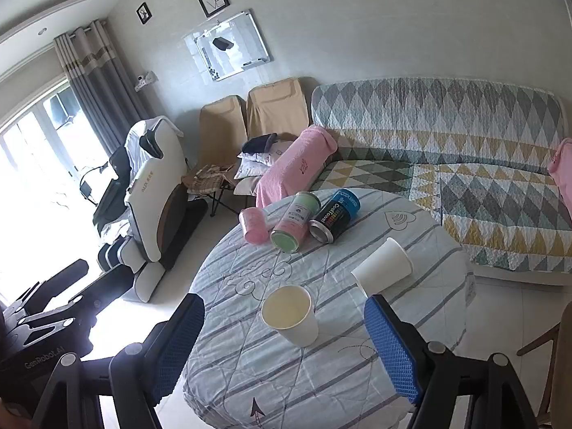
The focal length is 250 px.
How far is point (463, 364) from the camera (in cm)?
6.4
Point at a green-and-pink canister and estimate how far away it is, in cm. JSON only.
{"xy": [288, 234], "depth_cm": 50.6}
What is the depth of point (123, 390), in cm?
5.7
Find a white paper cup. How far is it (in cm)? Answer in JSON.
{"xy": [286, 311], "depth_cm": 34.0}
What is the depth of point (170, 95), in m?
2.12
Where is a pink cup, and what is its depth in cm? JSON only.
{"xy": [252, 217], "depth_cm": 58.8}
